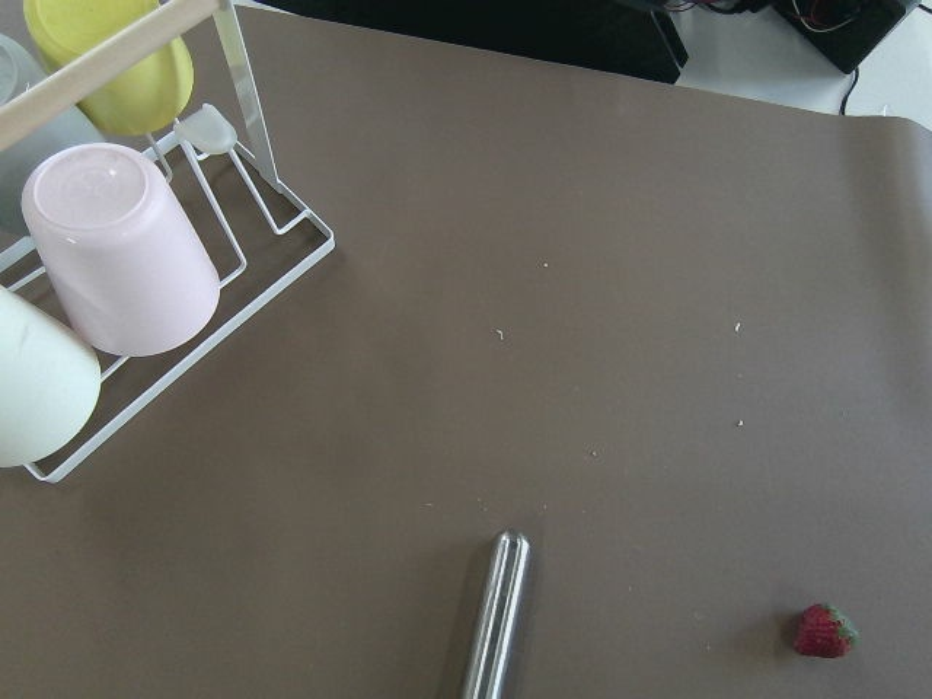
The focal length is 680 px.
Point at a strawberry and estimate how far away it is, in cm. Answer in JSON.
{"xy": [826, 634], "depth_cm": 41.1}
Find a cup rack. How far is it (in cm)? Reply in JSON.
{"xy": [82, 76], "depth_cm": 28.4}
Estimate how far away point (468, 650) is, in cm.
40.2
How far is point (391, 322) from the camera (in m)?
0.455
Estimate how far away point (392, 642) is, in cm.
39.7
